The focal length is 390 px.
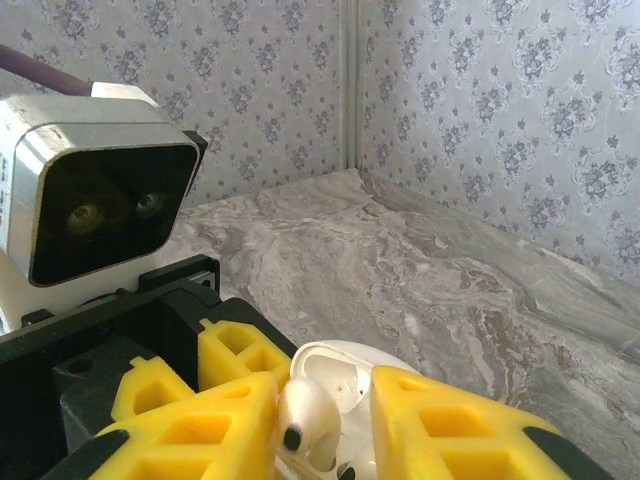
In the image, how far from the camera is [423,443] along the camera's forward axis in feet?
0.195

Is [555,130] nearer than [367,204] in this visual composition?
Yes

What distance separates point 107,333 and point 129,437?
67 mm

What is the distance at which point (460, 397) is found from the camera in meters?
0.074

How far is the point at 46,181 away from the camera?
0.077 meters

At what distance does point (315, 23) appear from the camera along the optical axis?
70.6 cm

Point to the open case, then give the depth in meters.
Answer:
[350,375], 0.104 meters

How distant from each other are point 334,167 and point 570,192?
481 millimetres

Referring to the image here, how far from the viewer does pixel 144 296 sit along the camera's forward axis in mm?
135

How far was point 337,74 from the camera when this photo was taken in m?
0.771

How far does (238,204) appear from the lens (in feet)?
2.218

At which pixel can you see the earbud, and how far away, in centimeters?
[305, 421], 8.2 centimeters

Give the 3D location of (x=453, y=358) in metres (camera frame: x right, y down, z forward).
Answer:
(0.120, 0.108, 0.355)

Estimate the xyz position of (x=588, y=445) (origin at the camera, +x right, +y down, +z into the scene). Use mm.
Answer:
(191, 148, 277)

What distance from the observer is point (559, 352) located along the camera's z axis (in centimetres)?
35.5

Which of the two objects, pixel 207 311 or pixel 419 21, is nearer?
pixel 207 311

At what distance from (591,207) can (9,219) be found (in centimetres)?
53.9

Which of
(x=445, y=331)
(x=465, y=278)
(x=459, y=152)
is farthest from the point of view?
(x=459, y=152)

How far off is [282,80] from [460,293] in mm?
505
